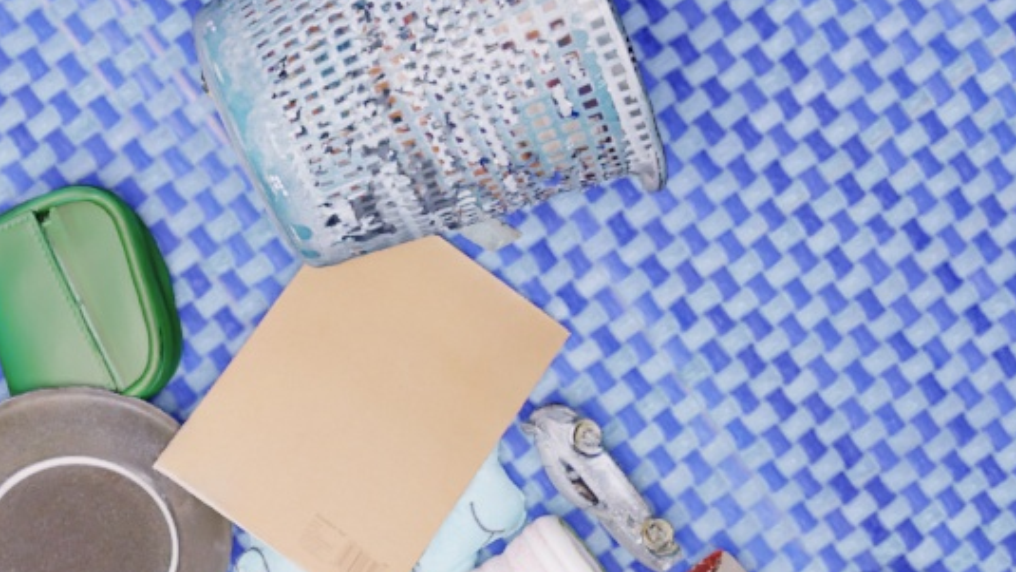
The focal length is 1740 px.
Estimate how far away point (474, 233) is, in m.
1.004
